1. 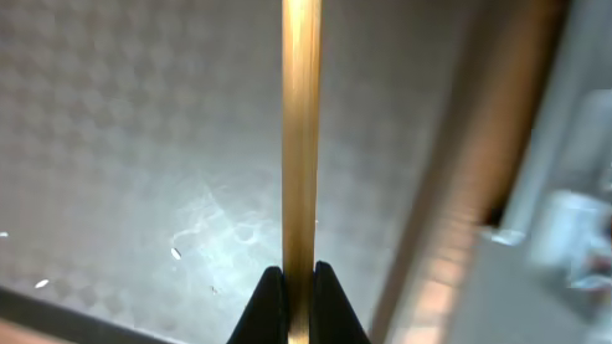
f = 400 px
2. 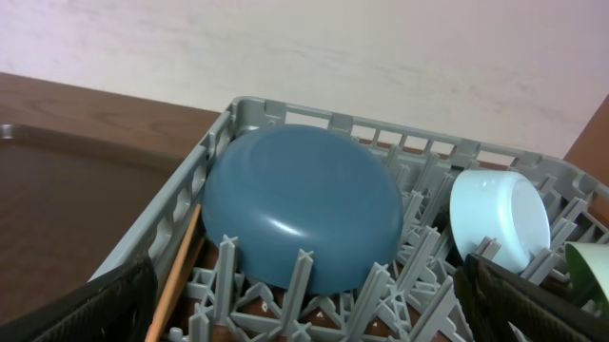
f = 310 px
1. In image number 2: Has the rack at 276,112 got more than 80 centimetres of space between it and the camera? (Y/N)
N
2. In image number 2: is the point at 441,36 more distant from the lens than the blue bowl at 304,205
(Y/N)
Y
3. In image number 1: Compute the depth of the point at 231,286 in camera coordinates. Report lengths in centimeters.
I'd say 24.2 centimetres.
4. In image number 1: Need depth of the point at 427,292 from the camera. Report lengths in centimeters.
The depth is 23.0 centimetres.
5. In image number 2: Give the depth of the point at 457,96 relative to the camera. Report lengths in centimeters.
The point at 457,96 sits about 55.8 centimetres away.
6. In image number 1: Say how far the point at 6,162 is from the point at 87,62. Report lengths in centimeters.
Roughly 8.3 centimetres.
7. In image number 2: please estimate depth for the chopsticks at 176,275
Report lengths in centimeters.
Around 22.7 centimetres.
